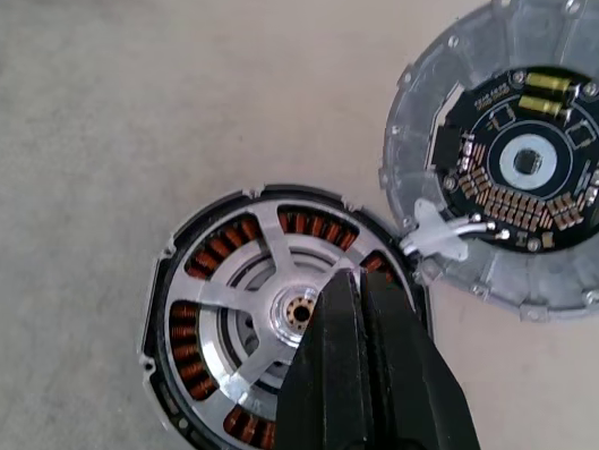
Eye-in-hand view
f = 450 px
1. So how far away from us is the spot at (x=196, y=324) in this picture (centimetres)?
approx. 11 centimetres
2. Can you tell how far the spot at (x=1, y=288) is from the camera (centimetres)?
approx. 14 centimetres
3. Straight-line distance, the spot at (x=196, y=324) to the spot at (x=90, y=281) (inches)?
approx. 2 inches
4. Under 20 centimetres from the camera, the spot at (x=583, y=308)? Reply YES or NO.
YES
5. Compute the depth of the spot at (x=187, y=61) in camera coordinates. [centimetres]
approx. 19 centimetres
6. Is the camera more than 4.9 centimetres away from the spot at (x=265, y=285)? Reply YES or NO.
YES
